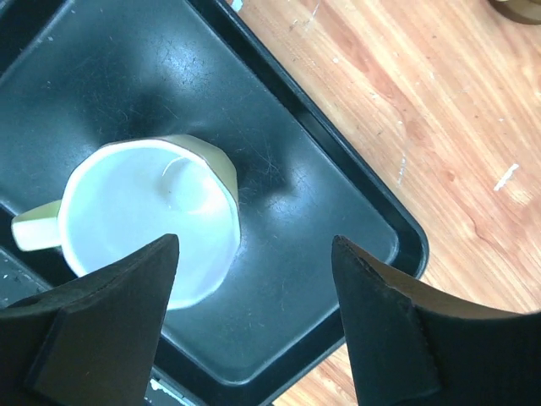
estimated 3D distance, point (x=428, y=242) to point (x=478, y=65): 139 millimeters
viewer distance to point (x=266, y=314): 290 millimeters
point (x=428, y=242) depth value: 255 millimeters
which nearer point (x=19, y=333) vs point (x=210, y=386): Point (x=19, y=333)
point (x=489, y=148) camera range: 263 millimeters
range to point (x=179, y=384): 277 millimeters
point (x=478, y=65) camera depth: 246 millimeters
